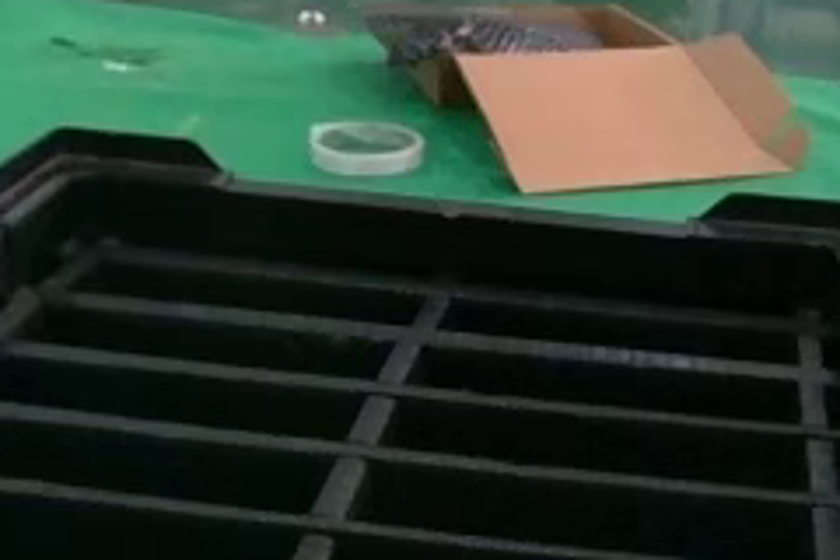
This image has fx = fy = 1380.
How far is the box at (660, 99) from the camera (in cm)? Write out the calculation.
Actual size ≈ 27.4 cm
Edges: (432, 99), (789, 99)
Size in pixels = 789 - 432 = 357 px
Distance = focal length · actual size / size in pixels = 1380 · 27.4 / 357 = 105.9 cm
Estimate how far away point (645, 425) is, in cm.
43.5
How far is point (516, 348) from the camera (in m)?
0.474
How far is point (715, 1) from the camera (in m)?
4.691
